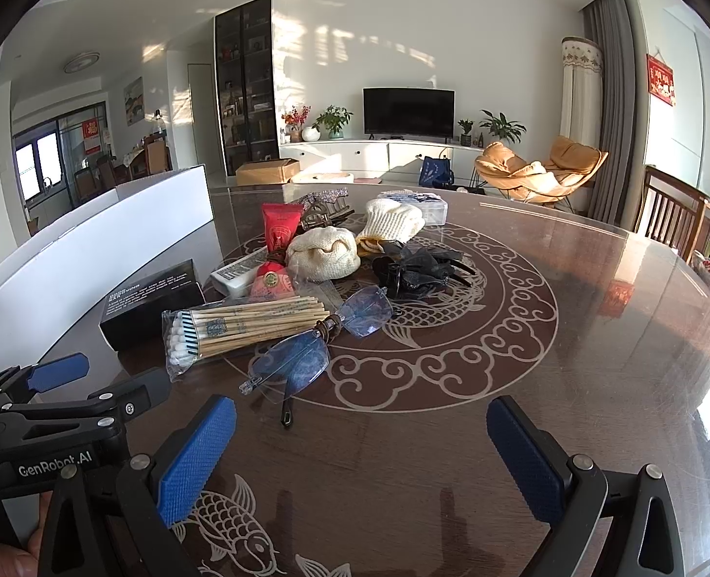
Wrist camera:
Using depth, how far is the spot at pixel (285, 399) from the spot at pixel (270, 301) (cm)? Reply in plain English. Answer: They're about 8.3cm apart.
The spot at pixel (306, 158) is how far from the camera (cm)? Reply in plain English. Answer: The spot at pixel (306, 158) sits about 285.2cm away.
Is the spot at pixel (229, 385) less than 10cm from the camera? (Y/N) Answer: N
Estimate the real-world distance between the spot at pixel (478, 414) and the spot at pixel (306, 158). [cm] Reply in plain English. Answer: Somewhere around 310.9cm.
